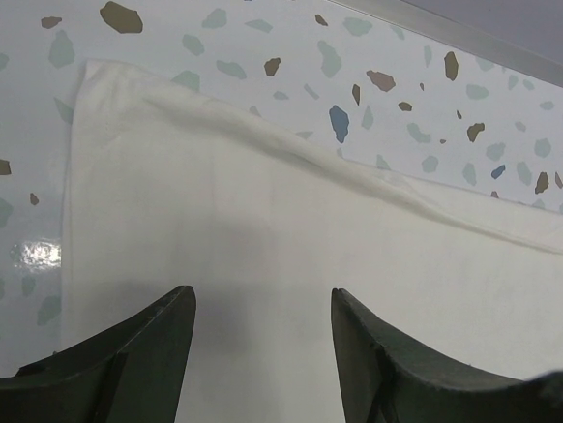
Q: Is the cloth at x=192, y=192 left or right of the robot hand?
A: left
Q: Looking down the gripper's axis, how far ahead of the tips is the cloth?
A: 5.8 cm
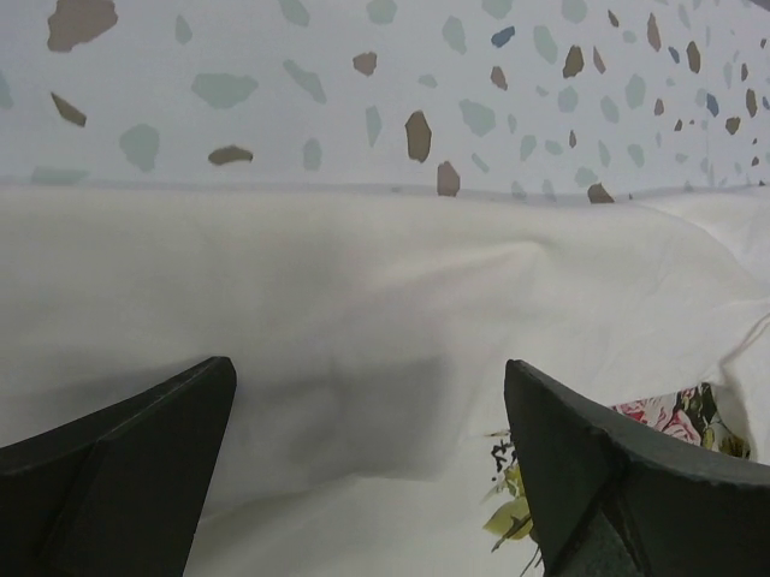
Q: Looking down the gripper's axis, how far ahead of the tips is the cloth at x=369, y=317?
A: 3.1 cm
